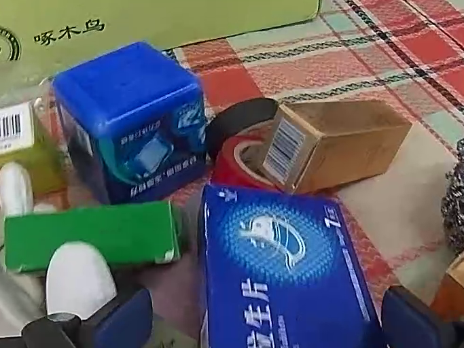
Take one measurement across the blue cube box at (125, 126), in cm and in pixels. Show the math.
Actual size: about 6.5 cm
Endpoints: (67, 142), (205, 106)
Size in the image = sqrt((205 - 67)^2 + (142 - 106)^2) = 143 px
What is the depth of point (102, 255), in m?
0.154
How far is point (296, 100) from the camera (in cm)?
29.8
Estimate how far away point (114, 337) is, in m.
0.113
